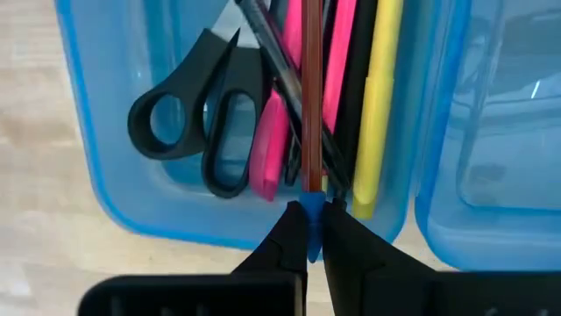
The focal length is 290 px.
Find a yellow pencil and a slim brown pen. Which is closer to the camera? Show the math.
Yellow pencil: pixel (377, 114), depth ≈ 12.1 cm
Slim brown pen: pixel (312, 96), depth ≈ 10.0 cm
Comparison: 10.0 < 12.1
Closer: slim brown pen
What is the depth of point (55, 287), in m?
0.230
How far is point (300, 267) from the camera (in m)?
0.061
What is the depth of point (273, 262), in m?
0.063
